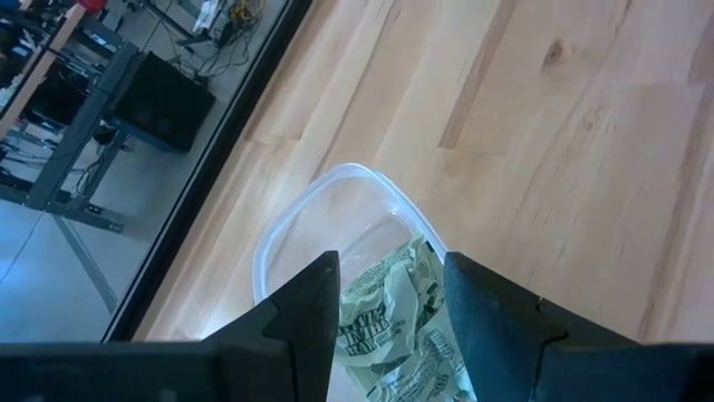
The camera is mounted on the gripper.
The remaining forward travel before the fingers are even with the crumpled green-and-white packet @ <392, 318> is 0.03 m.
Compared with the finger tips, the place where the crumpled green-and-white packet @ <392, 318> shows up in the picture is lower.
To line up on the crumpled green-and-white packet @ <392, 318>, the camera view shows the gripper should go down.
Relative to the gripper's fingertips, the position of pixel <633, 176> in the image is higher.
